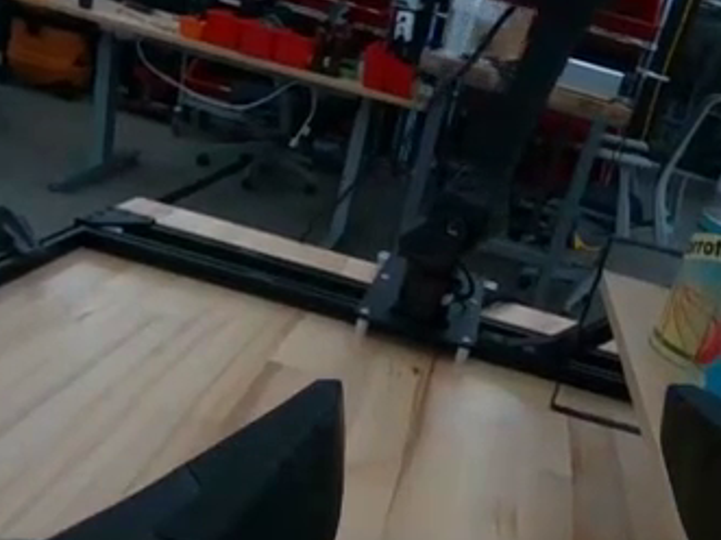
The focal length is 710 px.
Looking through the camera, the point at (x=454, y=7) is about 3.27 m away.
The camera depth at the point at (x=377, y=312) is 0.76 m.
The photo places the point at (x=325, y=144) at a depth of 4.20 m.
